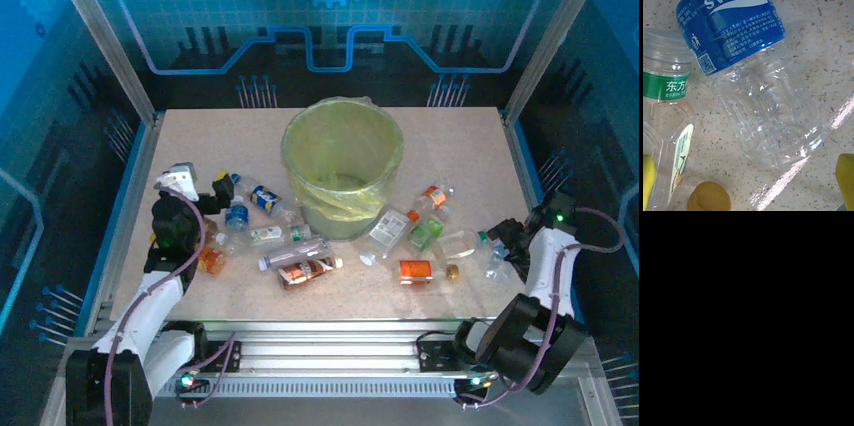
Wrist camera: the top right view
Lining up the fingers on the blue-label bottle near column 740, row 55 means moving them 0.2cm left and 3.8cm up.
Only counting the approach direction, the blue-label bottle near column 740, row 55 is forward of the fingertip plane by 4.4cm.
